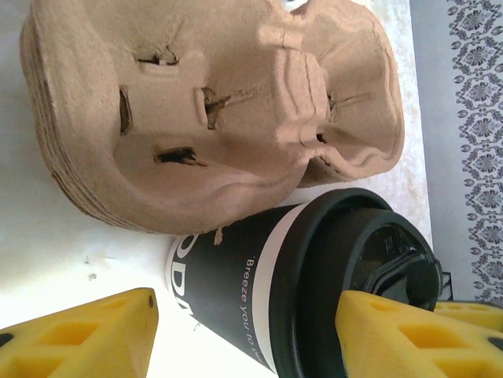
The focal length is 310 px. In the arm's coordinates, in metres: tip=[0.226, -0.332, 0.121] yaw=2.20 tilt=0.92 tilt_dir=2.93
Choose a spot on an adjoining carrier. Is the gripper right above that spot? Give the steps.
Adjoining carrier: pixel (205, 103)
Where the gripper would land: (112, 268)
Offset right in the picture ≈ 0.026 m
Offset up in the picture ≈ 0.088 m
Picture right, in the arm's axes = (cos(yaw), sin(yaw)) = (cos(2.20), sin(2.20)) = (-0.589, 0.808)
Picture up, in the arm's axes = (-sin(yaw), cos(yaw)) = (-0.808, -0.589)
Move = offset right × picture right + offset up × picture up = 0.026 × (-0.589, 0.808) + 0.088 × (-0.808, -0.589) = (-0.086, -0.031) m
Target = tip + move = (0.226, -0.332) + (-0.086, -0.031) = (0.140, -0.363) m
Distance to move = √((-0.086)² + (-0.031)²) = 0.091 m
Lined up (within 0.02 m)? 0.091 ≥ 0.02, so no
